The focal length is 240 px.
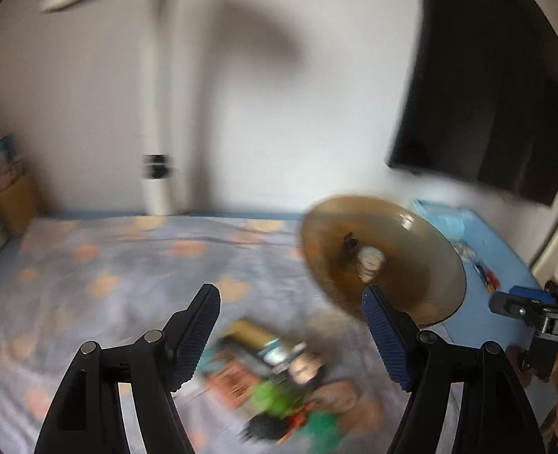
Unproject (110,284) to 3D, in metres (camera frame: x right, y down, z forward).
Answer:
(-0.228, 0.078, 0.265)

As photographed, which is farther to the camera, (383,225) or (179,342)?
(383,225)

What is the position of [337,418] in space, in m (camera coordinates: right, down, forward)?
(0.056, 0.191, 0.181)

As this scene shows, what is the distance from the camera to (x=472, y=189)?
489mm

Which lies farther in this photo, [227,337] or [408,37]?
[408,37]

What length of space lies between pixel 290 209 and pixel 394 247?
0.675ft

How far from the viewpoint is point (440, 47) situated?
0.674ft

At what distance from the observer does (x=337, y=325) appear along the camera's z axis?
279mm

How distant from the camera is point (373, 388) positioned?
0.212 m

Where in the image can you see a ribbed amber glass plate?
(417, 276)

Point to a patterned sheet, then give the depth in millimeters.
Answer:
(113, 276), 273 millimeters

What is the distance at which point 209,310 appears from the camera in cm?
9.2

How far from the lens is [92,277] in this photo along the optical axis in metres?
0.271

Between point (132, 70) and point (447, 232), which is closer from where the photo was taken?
point (132, 70)

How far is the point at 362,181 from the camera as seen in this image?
1.450ft

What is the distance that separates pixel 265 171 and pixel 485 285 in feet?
1.631

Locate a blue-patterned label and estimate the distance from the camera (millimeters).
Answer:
(370, 262), 357 millimeters

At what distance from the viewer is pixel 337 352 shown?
249 millimetres

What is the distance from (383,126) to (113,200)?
51.5 cm

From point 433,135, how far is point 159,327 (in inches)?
17.83
